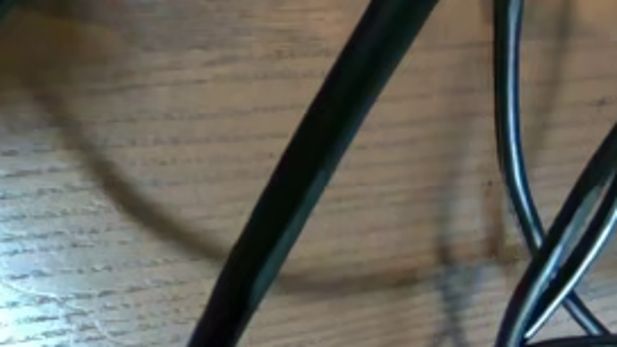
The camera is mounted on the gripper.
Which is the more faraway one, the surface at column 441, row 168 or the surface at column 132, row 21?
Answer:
surface at column 441, row 168
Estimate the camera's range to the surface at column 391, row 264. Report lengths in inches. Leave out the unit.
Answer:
7.0
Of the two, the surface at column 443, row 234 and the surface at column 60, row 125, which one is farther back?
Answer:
surface at column 443, row 234
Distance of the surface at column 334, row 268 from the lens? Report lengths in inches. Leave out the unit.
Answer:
6.6
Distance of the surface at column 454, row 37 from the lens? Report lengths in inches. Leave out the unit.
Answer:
6.4
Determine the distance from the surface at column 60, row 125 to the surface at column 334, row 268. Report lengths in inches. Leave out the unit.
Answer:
2.9
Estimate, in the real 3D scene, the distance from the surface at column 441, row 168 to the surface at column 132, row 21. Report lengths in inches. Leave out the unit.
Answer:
3.3
